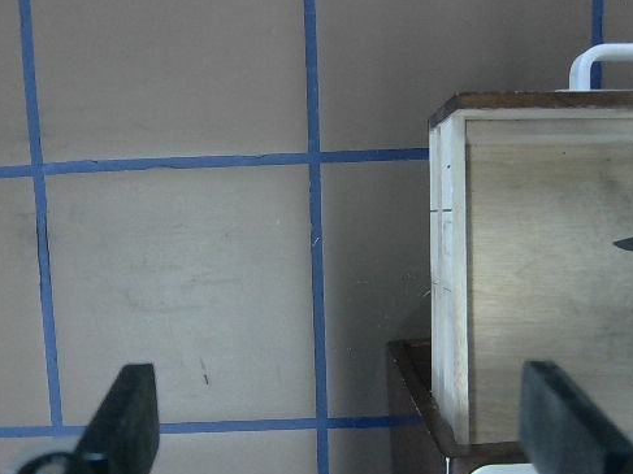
1. How far left or right should I steer the arm to line up with the handle (centimetres)?
right: 17.3 centimeters
2. how far forward along the gripper's pointing direction is the handle relative to the finger tips
Use centimetres.
23.8 centimeters
